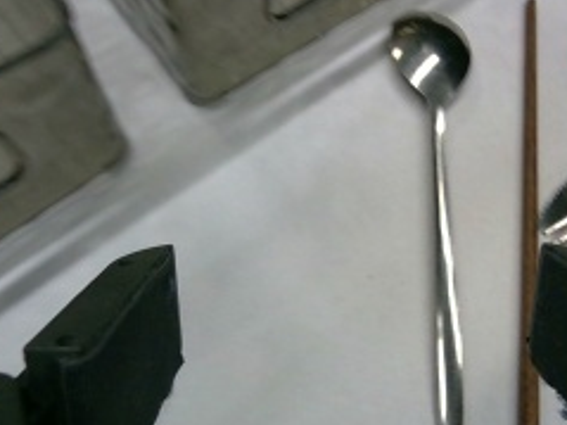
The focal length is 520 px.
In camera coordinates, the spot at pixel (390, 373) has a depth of 184 millimetres.
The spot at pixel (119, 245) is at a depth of 197 millimetres.
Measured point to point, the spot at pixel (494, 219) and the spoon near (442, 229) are 23 millimetres apart.
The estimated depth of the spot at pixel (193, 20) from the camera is 167 millimetres.
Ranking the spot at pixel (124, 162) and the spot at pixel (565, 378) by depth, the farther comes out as the spot at pixel (124, 162).
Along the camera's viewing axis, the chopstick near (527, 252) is 202 millimetres out.
